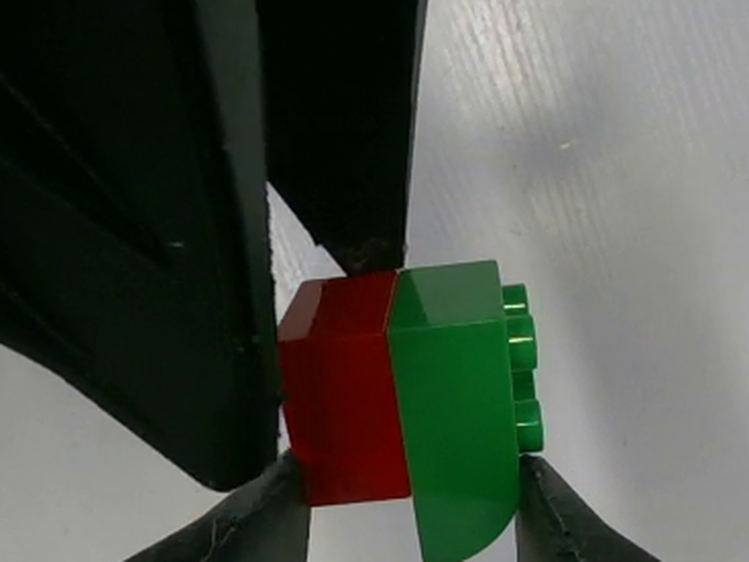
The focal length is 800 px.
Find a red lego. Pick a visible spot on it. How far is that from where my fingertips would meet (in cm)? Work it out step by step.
Where the fingertips would meet: pixel (410, 472), depth ≈ 14.9 cm
Red lego: pixel (338, 391), depth ≈ 13.0 cm
Forward = object depth - fingertip depth = 13.0 - 14.9 = -1.9 cm
Right of the fingertips ≈ -1.1 cm
Down from the fingertips ≈ -1.5 cm
Total distance = √(forward² + right² + down²) = √((-1.9)² + (-1.1)² + (-1.5)²) = 2.7 cm
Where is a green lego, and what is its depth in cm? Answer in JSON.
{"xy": [461, 334], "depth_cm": 12.5}
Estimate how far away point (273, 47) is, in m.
0.14
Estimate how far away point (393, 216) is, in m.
0.15
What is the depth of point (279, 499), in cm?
12.3
